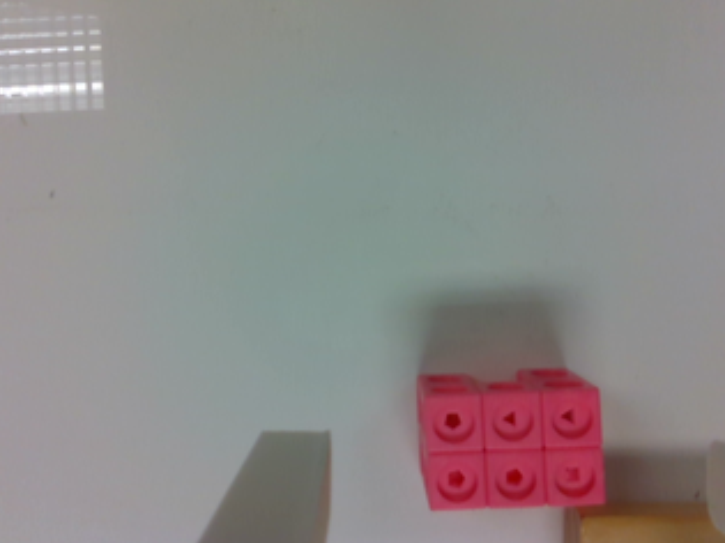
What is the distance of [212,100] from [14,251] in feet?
0.31

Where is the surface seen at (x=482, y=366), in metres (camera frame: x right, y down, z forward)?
(0.046, 0.037, 0.272)

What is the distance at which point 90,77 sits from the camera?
269mm

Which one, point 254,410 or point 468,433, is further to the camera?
point 254,410

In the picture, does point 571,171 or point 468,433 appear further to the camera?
point 571,171

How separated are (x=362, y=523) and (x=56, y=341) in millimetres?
137

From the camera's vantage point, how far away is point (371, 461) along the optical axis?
0.897ft

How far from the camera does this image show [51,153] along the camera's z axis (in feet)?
0.89

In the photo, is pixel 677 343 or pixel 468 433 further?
pixel 677 343

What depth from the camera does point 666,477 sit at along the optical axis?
273 millimetres

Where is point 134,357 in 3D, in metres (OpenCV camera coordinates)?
(-0.087, 0.033, 0.273)

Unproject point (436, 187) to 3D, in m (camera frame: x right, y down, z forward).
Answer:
(0.028, -0.032, 0.270)

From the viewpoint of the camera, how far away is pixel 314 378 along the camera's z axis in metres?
0.27

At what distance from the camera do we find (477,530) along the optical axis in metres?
0.27

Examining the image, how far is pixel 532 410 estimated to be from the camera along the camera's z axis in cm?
23.5

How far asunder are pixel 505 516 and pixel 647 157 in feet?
0.48

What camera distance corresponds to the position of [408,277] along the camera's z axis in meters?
0.27

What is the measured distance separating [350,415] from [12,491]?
13.3cm

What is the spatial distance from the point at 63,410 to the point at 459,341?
0.15 metres

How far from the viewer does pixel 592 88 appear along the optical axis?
268 mm

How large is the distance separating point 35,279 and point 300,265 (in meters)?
0.10
